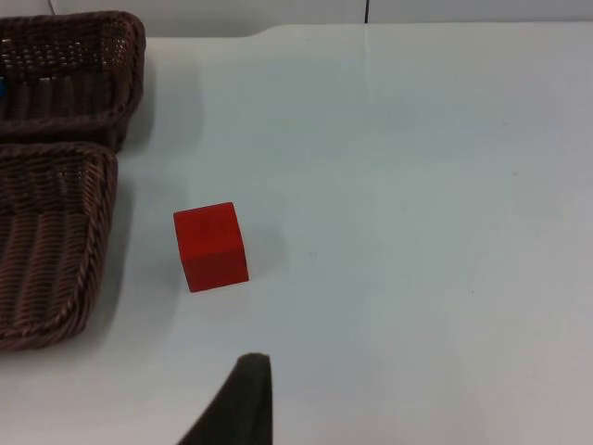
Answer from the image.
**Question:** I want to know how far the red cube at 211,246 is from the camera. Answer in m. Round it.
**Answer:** 0.43 m

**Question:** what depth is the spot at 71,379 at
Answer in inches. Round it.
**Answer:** 16 in

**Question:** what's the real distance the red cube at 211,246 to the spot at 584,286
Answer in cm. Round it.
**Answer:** 30 cm

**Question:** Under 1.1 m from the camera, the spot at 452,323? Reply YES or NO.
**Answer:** YES

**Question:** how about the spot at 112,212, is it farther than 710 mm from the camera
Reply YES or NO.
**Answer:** NO

